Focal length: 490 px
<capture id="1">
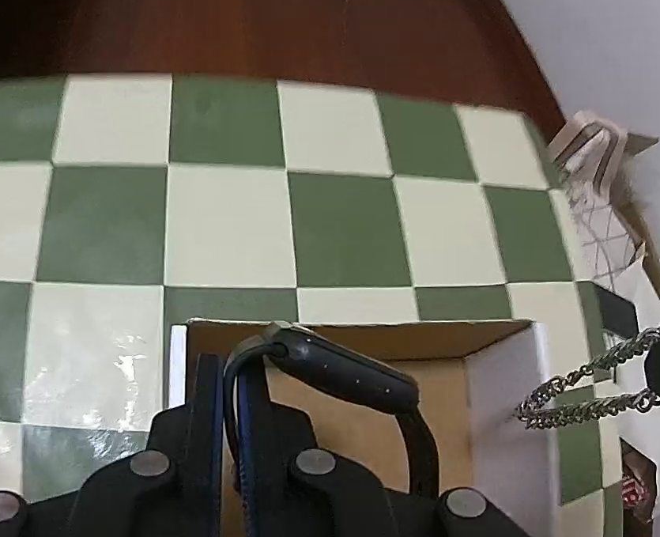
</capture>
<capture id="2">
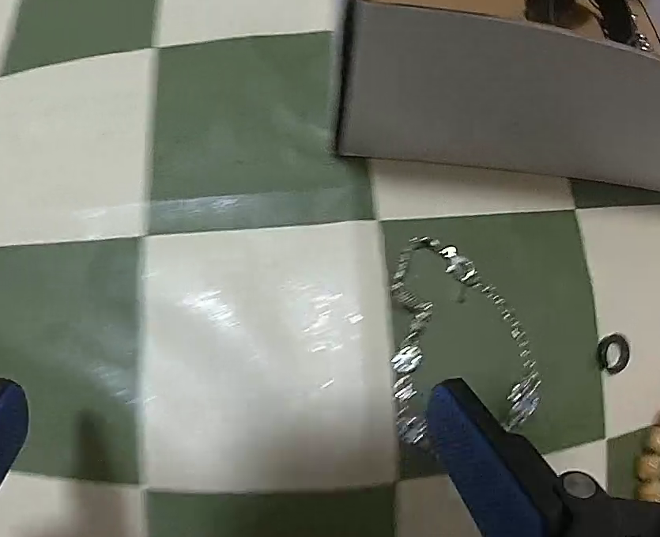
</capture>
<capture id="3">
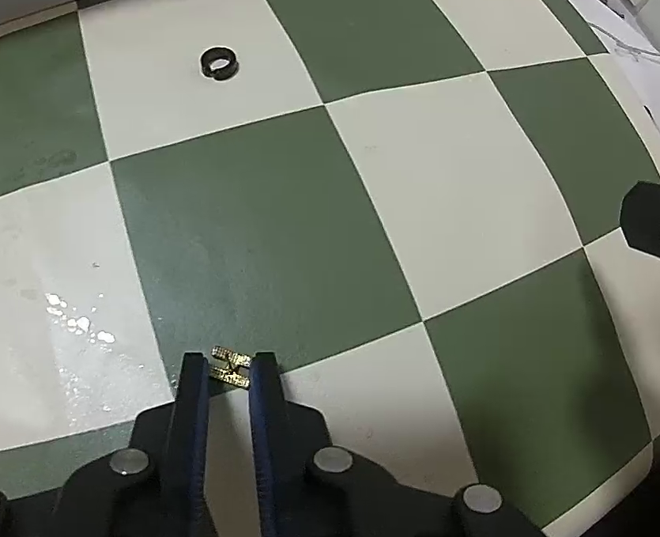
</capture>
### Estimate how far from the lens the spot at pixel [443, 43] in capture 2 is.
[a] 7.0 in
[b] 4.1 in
b

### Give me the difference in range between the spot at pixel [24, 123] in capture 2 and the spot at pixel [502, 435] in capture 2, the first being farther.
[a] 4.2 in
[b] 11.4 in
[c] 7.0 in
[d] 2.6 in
d

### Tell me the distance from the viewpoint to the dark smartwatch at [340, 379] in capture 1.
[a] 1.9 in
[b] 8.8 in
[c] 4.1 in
c

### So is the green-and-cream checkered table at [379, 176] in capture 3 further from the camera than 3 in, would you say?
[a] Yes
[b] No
a

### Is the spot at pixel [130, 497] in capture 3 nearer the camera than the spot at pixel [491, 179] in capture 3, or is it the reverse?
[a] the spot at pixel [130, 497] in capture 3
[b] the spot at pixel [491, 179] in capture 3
a

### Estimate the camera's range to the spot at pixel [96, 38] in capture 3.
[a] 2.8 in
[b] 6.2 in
b

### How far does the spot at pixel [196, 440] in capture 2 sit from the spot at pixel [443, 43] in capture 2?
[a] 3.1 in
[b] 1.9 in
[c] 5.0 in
c

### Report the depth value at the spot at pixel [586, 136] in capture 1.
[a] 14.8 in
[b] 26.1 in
b

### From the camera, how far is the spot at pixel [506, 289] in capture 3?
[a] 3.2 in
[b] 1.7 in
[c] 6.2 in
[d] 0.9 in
c

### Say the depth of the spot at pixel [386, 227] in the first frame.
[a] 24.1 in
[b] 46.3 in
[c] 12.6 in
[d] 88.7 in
c

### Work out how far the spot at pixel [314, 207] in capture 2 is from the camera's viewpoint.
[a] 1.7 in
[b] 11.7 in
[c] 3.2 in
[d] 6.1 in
d

